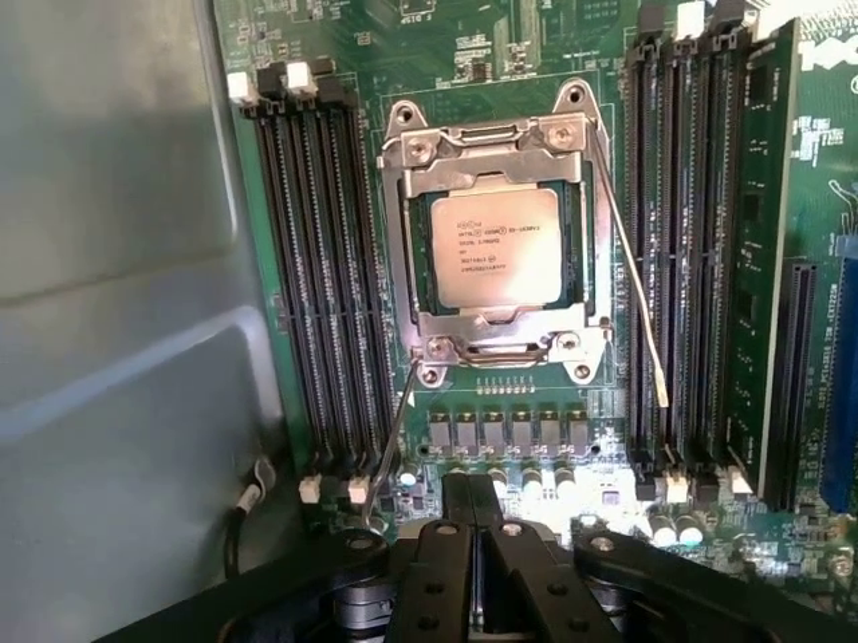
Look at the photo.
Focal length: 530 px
Q1. Can I get the width of the cpu located at (496, 249)? Measure in inches. Just the number.
A1. 1.7

Q2. Need depth of the cpu located at (496, 249) from the camera. Measure in inches. Just the number.
A2. 7.0

